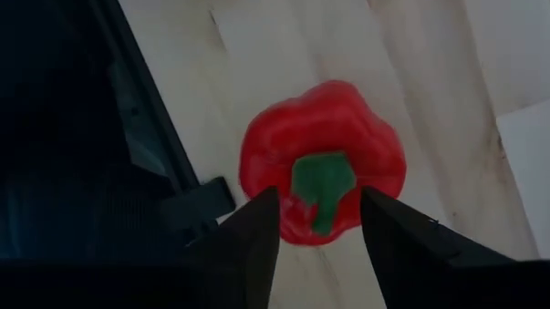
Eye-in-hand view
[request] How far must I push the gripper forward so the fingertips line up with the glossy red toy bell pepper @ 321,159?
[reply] 1.0 centimetres
